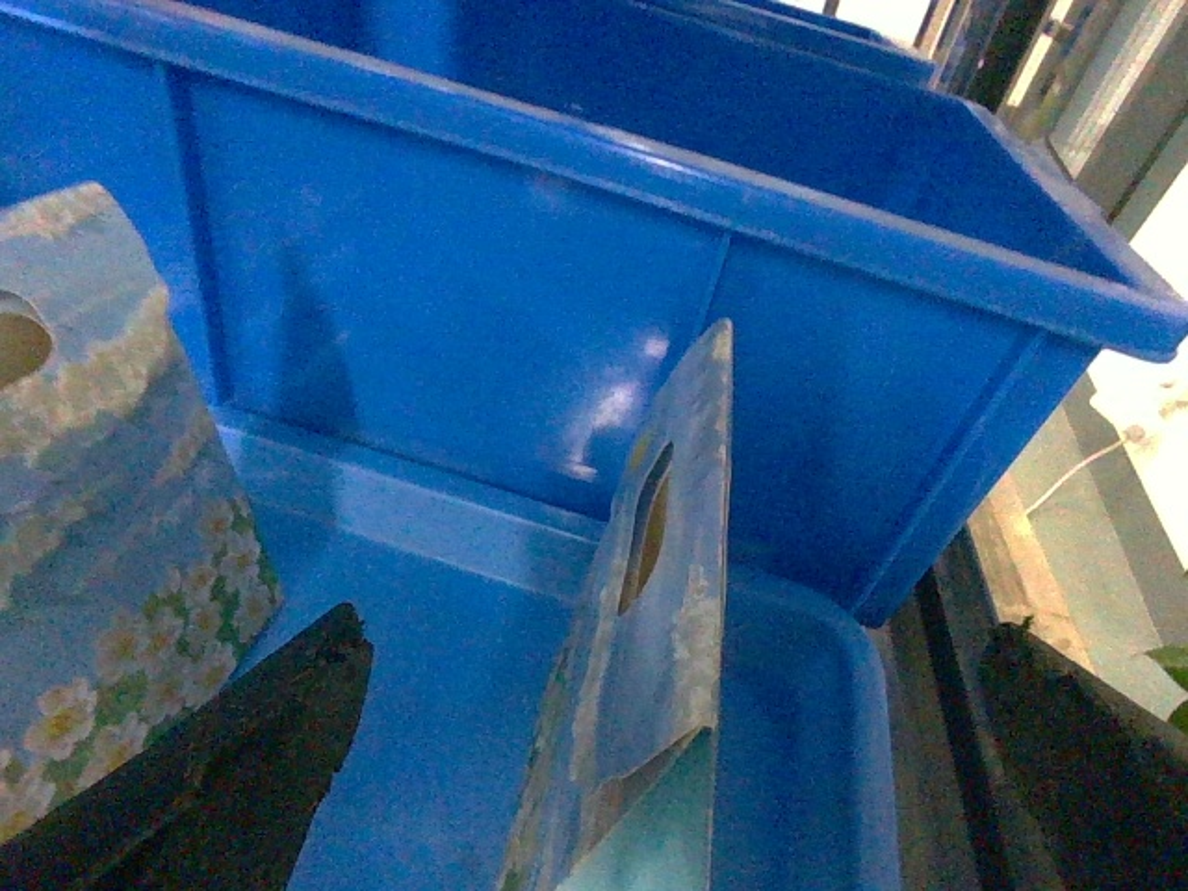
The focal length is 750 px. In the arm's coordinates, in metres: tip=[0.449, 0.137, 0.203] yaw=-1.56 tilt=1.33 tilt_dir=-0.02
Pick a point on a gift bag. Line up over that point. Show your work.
Gift bag: pixel (138, 583)
Where the gripper would land: (662, 669)
Error right in the picture ~ -0.129 m
Error up in the picture ~ 0.063 m
Picture right, in the arm's axes = (cos(yaw), sin(yaw)) = (cos(-1.56), sin(-1.56)) = (0.011, -1.000)
Picture up, in the arm's axes = (-sin(yaw), cos(yaw)) = (1.000, 0.011)
Move = error right * picture right + error up * picture up = -0.129 * (0.011, -1.000) + 0.063 * (1.000, 0.011) = (0.062, 0.130) m
Goal = tip + move = (0.449, 0.137) + (0.062, 0.130) = (0.511, 0.267) m
Distance to move = sqrt(0.062**2 + 0.130**2) = 0.144 m
Lined up to begin with (within 0.02 m)? 0.144 >= 0.02, so no
